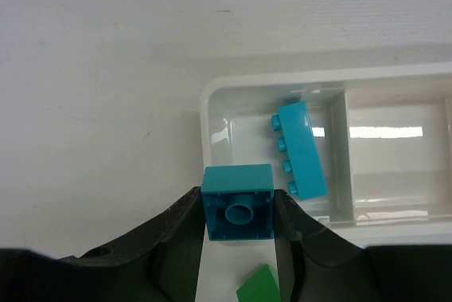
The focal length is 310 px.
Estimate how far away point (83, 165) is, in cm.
24.5
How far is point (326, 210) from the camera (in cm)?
23.7
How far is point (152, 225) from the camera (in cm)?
9.8
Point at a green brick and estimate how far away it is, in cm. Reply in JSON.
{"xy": [259, 294], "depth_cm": 21.0}
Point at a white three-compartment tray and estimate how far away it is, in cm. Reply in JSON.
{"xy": [412, 137], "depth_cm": 23.5}
